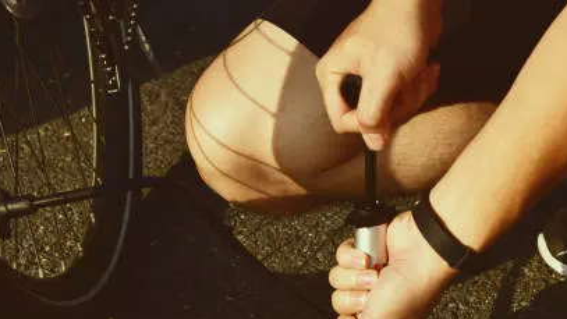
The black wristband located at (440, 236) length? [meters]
0.07 meters

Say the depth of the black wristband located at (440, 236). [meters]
1.38 meters

